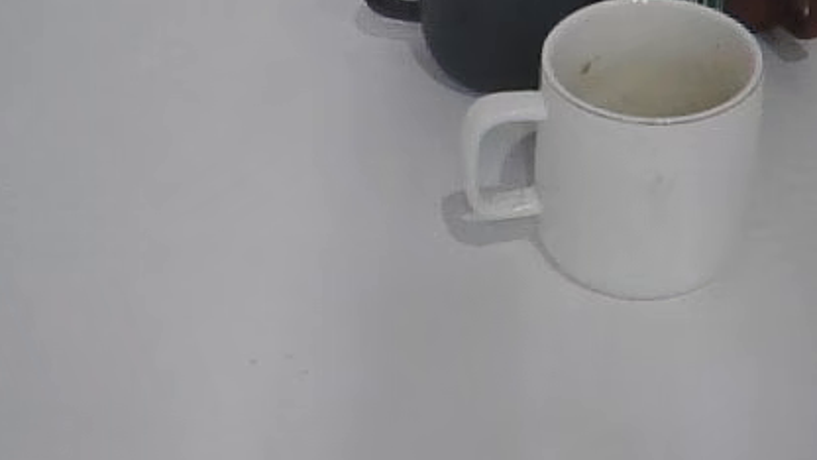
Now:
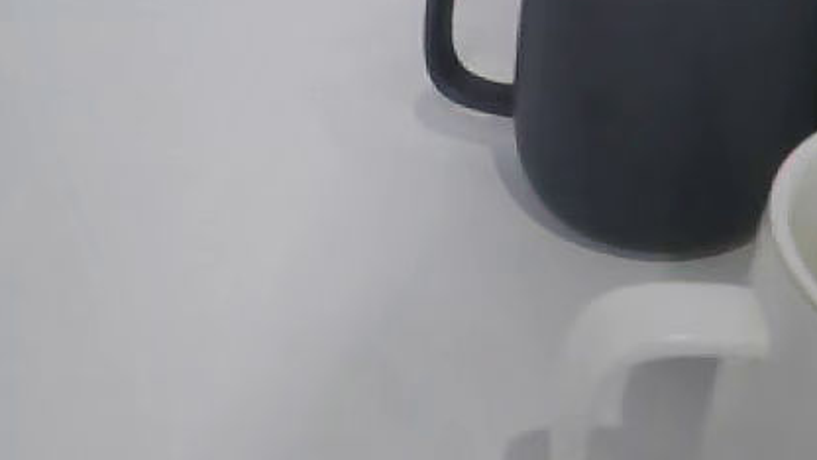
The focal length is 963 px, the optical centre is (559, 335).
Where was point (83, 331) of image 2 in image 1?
[193, 170]
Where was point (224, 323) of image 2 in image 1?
[272, 158]
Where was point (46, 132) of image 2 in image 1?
[121, 60]
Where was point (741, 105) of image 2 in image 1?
[547, 4]
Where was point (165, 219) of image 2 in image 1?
[218, 105]
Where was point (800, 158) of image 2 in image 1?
[556, 31]
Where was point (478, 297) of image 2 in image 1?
[414, 131]
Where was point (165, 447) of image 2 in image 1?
[261, 220]
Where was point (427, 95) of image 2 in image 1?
[362, 12]
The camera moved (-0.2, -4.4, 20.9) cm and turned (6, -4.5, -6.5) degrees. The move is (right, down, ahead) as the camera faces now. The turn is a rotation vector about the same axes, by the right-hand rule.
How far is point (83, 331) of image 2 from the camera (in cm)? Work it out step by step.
Same point in image 1: (193, 170)
Lens distortion: small
With the camera's turn undone = (193, 170) rotated by (-6, 4.5, 6.5) degrees = (296, 241)
Parallax in x = 296 - 83 = 213 px
Pixels from centre = 296 - 559 = -263 px
Depth = (focal length · move right - pixels from centre · move ahead) / parallax = (963 · (-0.2) - (-263) · 20.9) / 213 = (-192.6 - (-5496.7)) / 213 = 5304.1 / 213 = 24.9 cm
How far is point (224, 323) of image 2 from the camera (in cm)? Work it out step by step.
Same point in image 1: (272, 158)
Lens distortion: small
With the camera's turn undone = (272, 158) rotated by (-6, 4.5, 6.5) degrees = (372, 237)
Parallax in x = 372 - 224 = 148 px
Pixels from centre = 372 - 559 = -187 px
Depth = (focal length · move right - pixels from centre · move ahead) / parallax = (963 · (-0.2) - (-187) · 20.9) / 148 = (-192.6 - (-3908.3)) / 148 = 3715.7 / 148 = 25.1 cm
